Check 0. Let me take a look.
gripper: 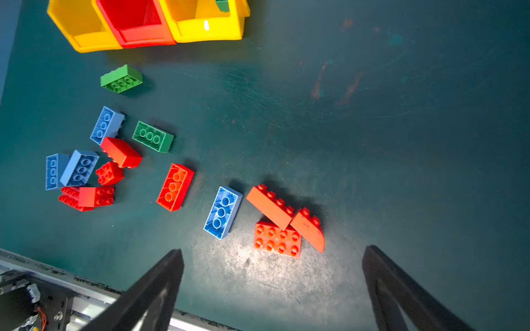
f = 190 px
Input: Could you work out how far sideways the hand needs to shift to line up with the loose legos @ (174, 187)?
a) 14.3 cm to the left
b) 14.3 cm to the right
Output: a
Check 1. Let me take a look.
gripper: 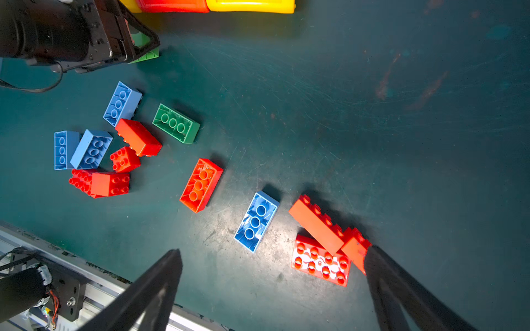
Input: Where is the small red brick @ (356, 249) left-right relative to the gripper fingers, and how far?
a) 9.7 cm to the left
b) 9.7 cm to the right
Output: b
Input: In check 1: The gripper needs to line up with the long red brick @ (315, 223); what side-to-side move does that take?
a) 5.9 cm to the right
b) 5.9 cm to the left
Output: a
